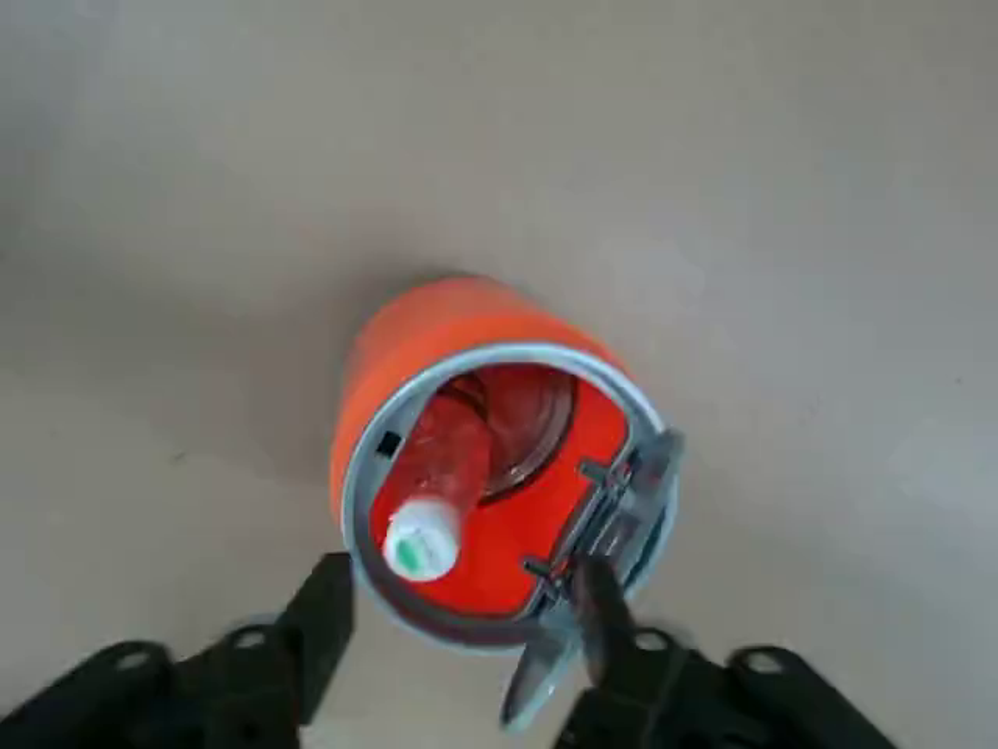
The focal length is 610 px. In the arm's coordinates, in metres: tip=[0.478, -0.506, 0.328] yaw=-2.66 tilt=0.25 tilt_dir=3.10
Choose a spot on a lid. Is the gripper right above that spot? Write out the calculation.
Lid: pixel (421, 546)
Going straight down, the gripper lands at: (405, 346)
Offset right in the image ≈ -0.007 m, ignoring height (the point only appears right of the landing spot because of the viewpoint)
Offset up in the image ≈ -0.041 m
Image right, in the arm's axes = (cos(yaw), sin(yaw)) = (cos(-2.66), sin(-2.66)) = (-0.886, -0.463)
Image up, in the arm's axes = (-sin(yaw), cos(yaw)) = (0.463, -0.886)
Move = offset right × image right + offset up × image up = -0.007 × (-0.886, -0.463) + (-0.041) × (0.463, -0.886) = (-0.013, 0.040) m
New position = tip + move = (0.478, -0.506) + (-0.013, 0.040) = (0.465, -0.466) m
Length of the move = √((-0.013)² + 0.040²) = 0.042 m
Lined up (within 0.02 m)? 0.042 ≥ 0.02, so no
